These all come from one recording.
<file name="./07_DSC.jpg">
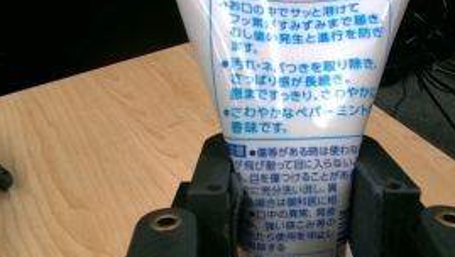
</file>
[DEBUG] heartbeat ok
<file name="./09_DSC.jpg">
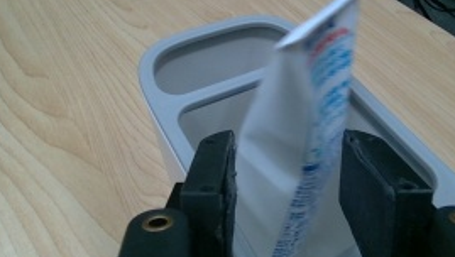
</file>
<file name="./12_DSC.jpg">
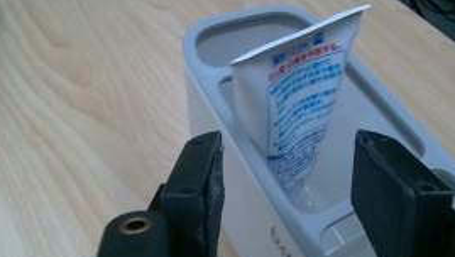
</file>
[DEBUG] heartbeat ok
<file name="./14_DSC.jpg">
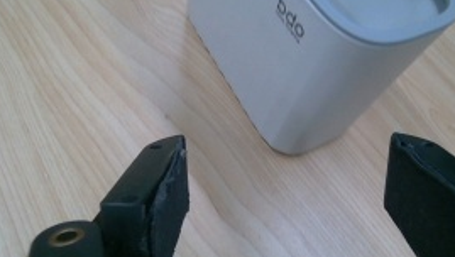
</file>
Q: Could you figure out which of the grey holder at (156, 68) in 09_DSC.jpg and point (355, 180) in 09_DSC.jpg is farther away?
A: The grey holder at (156, 68) in 09_DSC.jpg
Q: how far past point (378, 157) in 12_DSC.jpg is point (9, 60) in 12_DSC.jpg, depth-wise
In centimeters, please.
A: 23.6 cm
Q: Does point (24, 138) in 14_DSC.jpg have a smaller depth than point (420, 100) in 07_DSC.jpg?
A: Yes
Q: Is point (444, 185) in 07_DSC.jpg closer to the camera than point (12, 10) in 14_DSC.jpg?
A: No
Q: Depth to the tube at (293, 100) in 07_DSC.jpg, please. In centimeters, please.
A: 7.7 cm
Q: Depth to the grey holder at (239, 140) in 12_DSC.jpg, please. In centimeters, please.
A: 14.5 cm
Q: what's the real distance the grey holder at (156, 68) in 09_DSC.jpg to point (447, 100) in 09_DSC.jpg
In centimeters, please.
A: 25.6 cm
